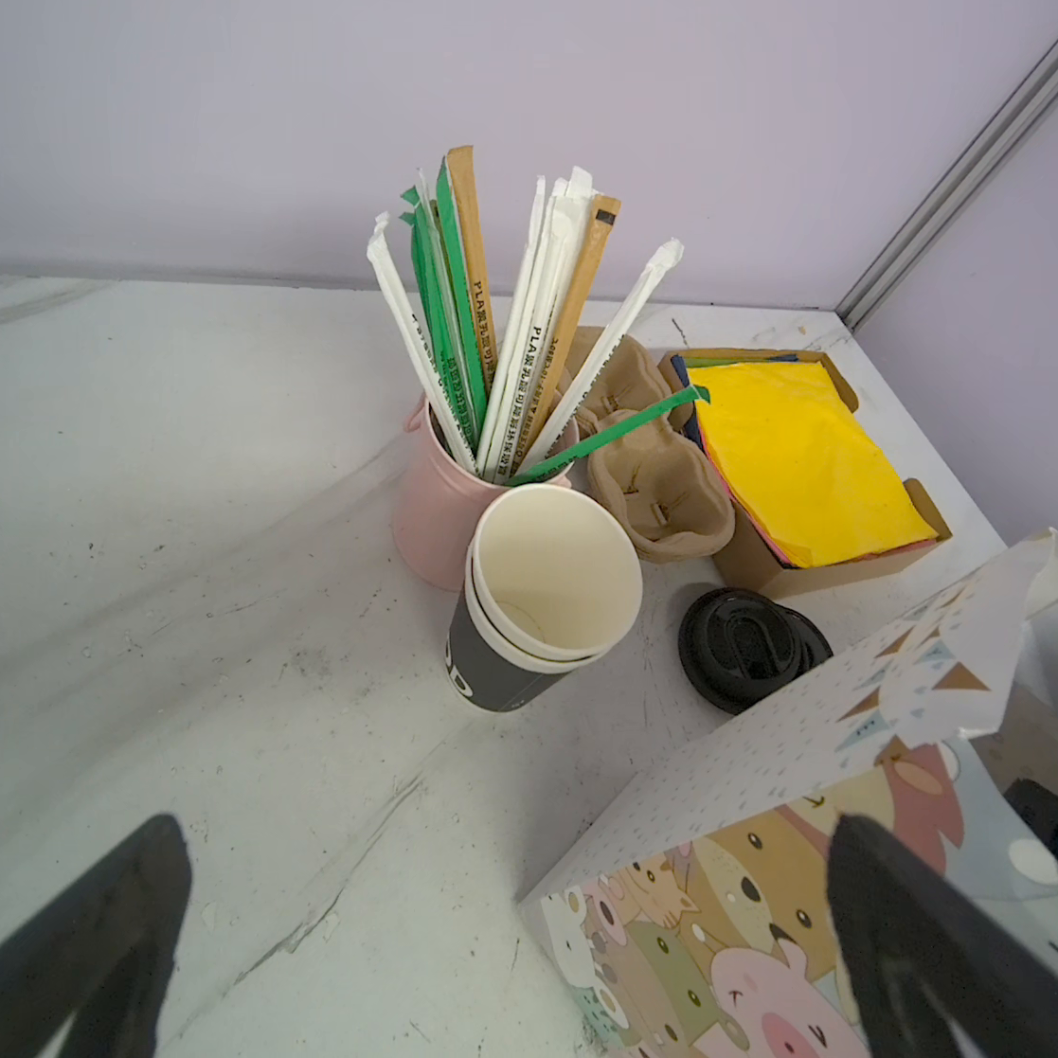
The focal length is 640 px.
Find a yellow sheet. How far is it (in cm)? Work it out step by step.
Location: (809, 473)
Edge pixels: (732, 364), (865, 555)
Size in pixels = sqrt((865 - 732)^2 + (555 - 364)^2) = 233 px
Actual size: about 19.2 cm
Distance from the camera = focal length * actual size / size in pixels = 640 * 19.2 / 233 = 52.7 cm
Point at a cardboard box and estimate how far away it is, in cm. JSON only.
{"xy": [745, 560], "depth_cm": 48.7}
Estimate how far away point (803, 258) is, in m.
0.767
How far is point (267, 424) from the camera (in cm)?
45.5
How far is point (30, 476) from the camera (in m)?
0.382
